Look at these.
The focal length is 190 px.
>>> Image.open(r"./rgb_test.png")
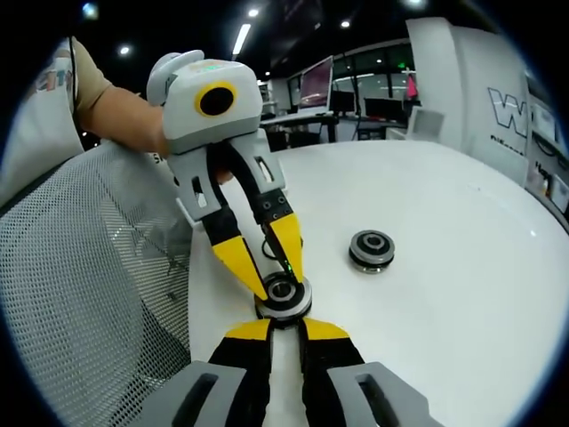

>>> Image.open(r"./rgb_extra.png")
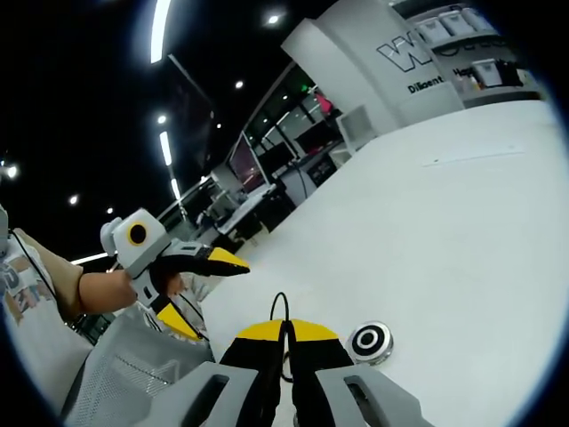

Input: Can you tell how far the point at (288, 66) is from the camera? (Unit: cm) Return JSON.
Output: {"result_cm": 238.7}
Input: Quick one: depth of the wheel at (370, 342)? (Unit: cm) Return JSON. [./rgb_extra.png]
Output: {"result_cm": 12.9}
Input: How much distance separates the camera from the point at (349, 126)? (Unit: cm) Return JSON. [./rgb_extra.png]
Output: {"result_cm": 153.6}
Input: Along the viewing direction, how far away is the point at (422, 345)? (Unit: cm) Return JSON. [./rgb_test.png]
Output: {"result_cm": 8.6}
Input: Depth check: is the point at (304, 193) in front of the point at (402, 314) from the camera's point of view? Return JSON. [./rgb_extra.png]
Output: {"result": false}
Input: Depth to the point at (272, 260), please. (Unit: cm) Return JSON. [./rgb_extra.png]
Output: {"result_cm": 44.4}
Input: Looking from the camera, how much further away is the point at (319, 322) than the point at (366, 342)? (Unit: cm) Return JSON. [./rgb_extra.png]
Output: {"result_cm": 7.8}
